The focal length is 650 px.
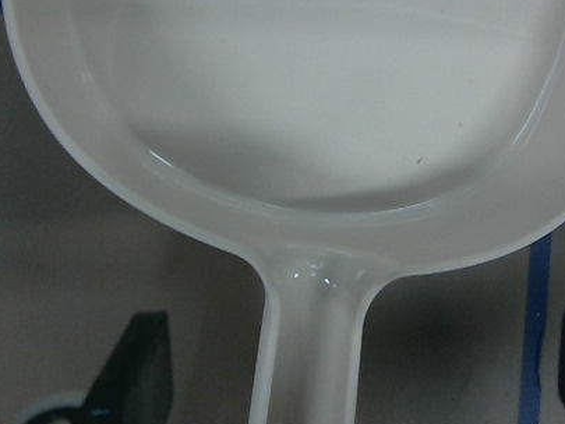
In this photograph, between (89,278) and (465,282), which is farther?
(465,282)

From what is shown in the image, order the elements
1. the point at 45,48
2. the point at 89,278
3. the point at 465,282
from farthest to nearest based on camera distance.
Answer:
the point at 465,282
the point at 89,278
the point at 45,48

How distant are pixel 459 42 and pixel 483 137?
0.041 metres

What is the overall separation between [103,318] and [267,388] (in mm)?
85

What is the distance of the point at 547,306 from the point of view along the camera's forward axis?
28.2 cm

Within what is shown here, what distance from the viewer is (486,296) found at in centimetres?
27.8

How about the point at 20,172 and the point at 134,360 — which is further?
the point at 20,172

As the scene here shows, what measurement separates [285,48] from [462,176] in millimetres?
91

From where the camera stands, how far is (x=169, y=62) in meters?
0.250

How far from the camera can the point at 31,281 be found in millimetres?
252

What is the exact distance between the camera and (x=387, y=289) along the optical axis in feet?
0.889

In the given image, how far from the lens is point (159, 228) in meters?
0.257

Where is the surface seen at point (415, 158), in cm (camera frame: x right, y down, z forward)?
(5.4, -2.2, 26.5)

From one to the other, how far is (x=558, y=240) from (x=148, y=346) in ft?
0.694

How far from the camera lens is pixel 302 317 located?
205mm

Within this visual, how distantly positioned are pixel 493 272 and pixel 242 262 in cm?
10.7

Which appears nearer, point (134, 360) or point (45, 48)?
point (134, 360)

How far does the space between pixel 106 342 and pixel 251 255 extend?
0.260 ft

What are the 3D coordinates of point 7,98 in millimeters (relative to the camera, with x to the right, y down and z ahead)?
(-102, -42, 245)

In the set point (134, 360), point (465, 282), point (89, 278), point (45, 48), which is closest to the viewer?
point (134, 360)

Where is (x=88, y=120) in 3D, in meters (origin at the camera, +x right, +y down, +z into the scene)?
(-0.070, -0.033, 0.240)

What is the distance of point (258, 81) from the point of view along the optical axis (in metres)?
0.255

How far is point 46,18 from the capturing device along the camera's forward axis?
0.777 ft
